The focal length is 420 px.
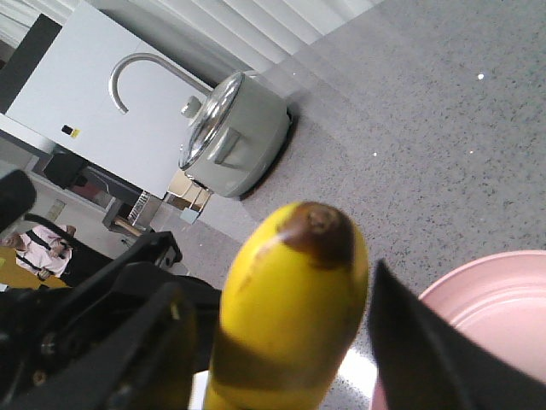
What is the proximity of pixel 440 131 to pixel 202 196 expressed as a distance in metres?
0.824

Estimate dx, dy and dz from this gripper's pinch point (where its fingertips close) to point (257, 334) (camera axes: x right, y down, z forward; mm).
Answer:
(-6, -1, -24)

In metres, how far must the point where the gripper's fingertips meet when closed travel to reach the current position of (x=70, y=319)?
0.086

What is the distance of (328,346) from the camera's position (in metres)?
0.094

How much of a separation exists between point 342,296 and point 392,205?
15.11 inches

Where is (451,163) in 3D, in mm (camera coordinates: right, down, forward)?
(177, -31, 412)

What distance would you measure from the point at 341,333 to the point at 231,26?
1206 millimetres

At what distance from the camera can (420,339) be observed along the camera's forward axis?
0.081 m

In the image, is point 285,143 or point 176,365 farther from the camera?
point 285,143

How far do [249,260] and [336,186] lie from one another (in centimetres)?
49.8

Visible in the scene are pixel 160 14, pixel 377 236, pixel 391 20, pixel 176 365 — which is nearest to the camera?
pixel 176 365

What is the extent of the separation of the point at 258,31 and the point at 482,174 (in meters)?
0.902

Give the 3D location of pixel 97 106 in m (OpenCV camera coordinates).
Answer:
(-0.644, -0.331, 1.578)

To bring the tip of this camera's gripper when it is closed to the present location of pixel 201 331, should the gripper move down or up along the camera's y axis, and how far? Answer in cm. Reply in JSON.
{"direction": "down", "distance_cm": 2.8}

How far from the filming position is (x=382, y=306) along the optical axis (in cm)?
9.6

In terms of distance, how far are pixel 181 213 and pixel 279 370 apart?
1234 millimetres

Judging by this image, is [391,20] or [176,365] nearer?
[176,365]

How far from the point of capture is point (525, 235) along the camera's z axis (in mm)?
308

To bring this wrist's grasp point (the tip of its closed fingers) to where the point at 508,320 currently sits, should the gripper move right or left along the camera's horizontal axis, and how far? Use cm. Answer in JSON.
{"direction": "right", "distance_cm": 15.4}

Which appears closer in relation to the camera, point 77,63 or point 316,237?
point 316,237

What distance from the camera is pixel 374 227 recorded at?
0.459m

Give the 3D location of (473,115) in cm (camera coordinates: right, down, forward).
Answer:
(20.2, -7.9, 42.1)

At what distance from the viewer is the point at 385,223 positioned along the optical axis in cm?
44.8

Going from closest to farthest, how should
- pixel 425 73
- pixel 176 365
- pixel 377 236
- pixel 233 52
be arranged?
pixel 176 365 < pixel 377 236 < pixel 425 73 < pixel 233 52

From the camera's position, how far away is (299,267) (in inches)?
3.29

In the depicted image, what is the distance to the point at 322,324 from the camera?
8.9 centimetres

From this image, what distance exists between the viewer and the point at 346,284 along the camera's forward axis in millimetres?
86
